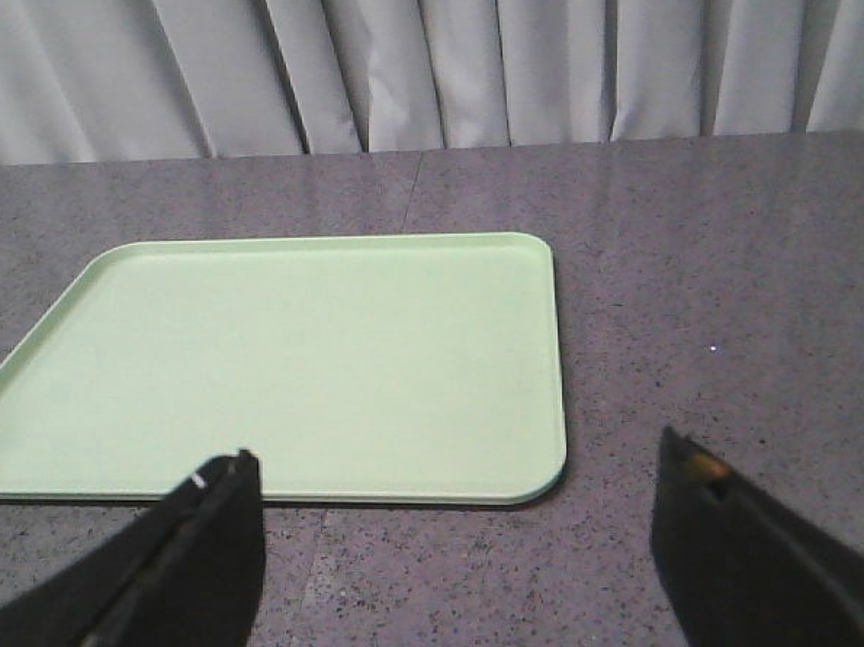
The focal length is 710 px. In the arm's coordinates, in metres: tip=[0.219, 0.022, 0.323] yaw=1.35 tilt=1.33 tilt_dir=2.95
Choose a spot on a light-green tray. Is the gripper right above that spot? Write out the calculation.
Light-green tray: pixel (384, 369)
Where the gripper would land: below the image
Gap right in the image ≈ -0.065 m
Gap up in the image ≈ 0.283 m
Image right, in the arm's axes = (cos(yaw), sin(yaw)) = (cos(1.35), sin(1.35)) = (0.219, 0.976)
Image up, in the arm's axes = (-sin(yaw), cos(yaw)) = (-0.976, 0.219)
Move = gap right × image right + gap up × image up = -0.065 × (0.219, 0.976) + 0.283 × (-0.976, 0.219) = (-0.290, -0.001) m
Target = tip + move = (0.219, 0.022) + (-0.290, -0.001) = (-0.071, 0.021) m
Distance to move = √((-0.290)² + (-0.001)²) = 0.290 m
Lined up (within 0.02 m)? 0.290 ≥ 0.02, so no
